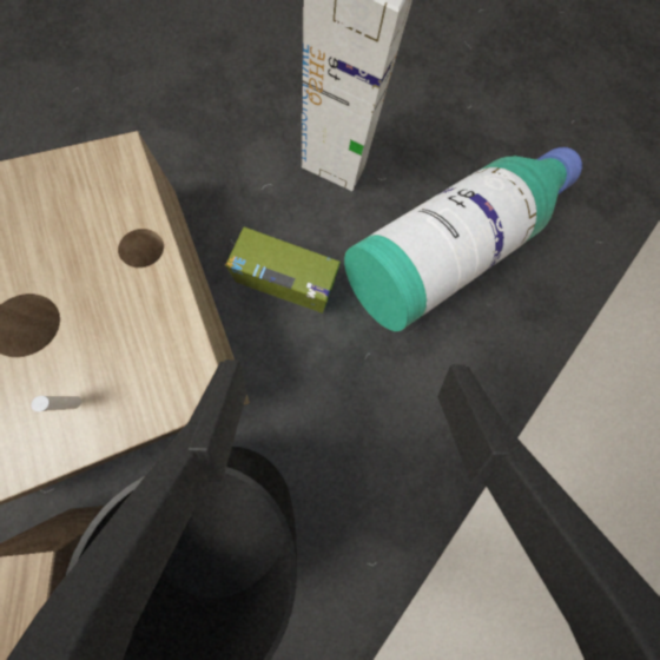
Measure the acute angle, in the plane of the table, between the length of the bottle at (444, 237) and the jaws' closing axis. 36 degrees
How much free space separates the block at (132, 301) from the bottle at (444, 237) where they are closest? 0.089 meters
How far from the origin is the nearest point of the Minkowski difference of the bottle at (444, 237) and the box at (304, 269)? 0.005 meters
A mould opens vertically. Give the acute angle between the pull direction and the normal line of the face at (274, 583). 86 degrees
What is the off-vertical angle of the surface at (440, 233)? 87 degrees
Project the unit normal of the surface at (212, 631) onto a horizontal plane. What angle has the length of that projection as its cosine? 4 degrees
